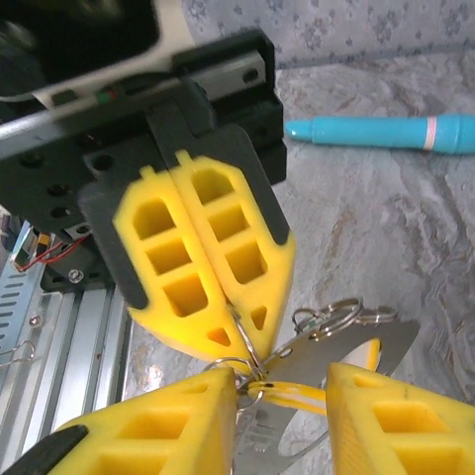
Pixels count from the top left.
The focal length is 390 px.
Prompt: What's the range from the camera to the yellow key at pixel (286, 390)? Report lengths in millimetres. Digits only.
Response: 106

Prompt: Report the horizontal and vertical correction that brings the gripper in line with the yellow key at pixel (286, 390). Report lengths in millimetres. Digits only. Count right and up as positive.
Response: 1, -12

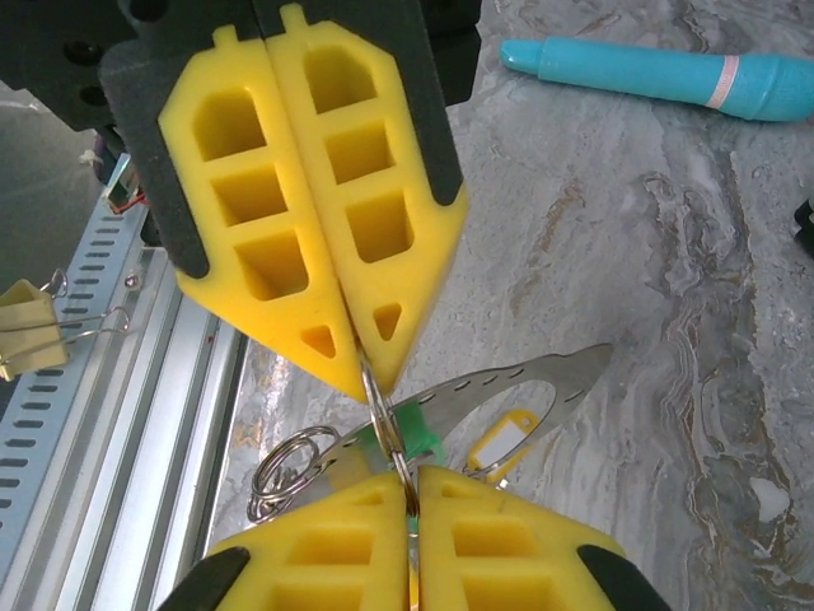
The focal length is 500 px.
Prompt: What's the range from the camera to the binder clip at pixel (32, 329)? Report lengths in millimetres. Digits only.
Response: 277

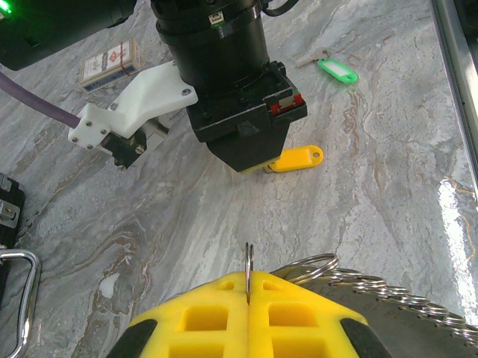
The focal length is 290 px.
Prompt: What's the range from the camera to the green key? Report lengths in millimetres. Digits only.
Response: 292

